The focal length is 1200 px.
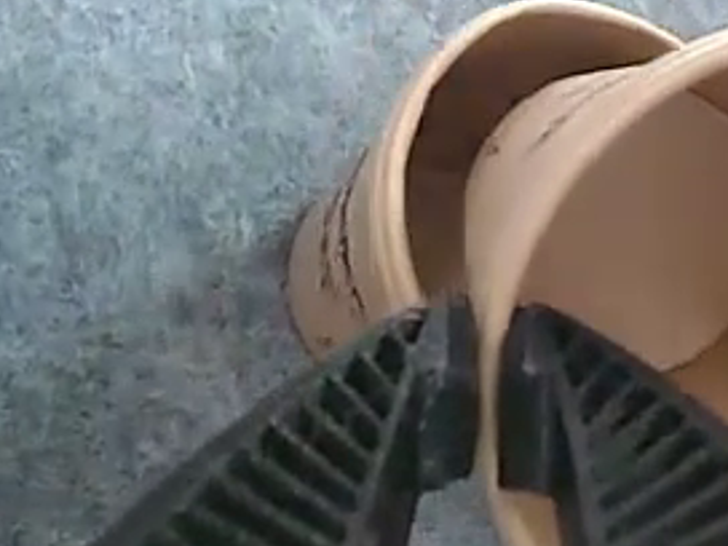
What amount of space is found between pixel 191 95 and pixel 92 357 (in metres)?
0.061

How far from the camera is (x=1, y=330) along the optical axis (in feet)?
0.855

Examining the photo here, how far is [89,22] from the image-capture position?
278 mm

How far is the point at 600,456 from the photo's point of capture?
0.107 m

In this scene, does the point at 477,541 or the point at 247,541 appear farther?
the point at 477,541

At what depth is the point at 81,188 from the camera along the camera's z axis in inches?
10.63

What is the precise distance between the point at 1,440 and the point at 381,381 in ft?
0.510

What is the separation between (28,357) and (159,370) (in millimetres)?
25

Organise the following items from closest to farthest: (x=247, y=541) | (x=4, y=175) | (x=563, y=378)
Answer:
1. (x=247, y=541)
2. (x=563, y=378)
3. (x=4, y=175)

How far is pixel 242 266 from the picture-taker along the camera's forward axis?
0.276 m

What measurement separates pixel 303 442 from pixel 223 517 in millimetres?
10

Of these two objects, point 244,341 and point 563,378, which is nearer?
point 563,378

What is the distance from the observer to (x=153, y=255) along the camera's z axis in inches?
10.69

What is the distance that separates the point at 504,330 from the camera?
0.131m

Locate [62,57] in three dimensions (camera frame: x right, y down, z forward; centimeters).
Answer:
(-6.5, -4.7, 27.5)

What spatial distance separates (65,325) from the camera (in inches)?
10.39

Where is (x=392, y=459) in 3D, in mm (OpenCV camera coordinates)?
(3, 16, 111)

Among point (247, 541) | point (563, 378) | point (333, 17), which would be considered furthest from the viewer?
point (333, 17)

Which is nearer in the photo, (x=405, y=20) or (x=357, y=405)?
(x=357, y=405)

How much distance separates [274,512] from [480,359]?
36mm

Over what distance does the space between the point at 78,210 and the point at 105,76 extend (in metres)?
0.031

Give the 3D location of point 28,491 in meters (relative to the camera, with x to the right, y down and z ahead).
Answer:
(-0.063, 0.041, 0.256)

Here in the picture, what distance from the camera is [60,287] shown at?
0.265 meters
